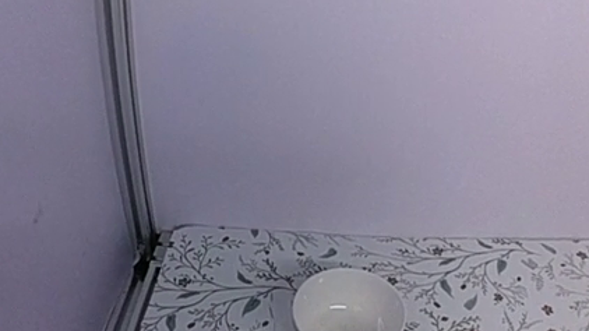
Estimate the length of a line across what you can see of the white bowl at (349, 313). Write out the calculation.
Actual span ≈ 11.4 cm
Opposite edges: (293, 317), (404, 317)
Apparent span = 404 - 293 = 111 px
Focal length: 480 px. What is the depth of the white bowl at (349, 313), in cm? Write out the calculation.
Depth = focal length · actual span / apparent span = 480 · 11.4 / 111 = 49.3 cm
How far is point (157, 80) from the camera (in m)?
0.538
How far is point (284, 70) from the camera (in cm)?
52.9
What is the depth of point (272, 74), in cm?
53.2
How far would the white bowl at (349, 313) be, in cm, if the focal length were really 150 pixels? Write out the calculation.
Depth = focal length · actual span / apparent span = 150 · 11.4 / 111 = 15.4 cm
